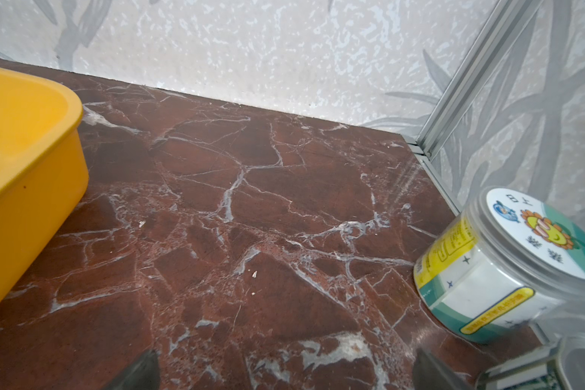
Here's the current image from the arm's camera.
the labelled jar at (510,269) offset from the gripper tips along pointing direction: 0.069 m.
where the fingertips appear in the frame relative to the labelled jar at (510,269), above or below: Below.
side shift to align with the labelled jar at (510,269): Right 0.143 m.
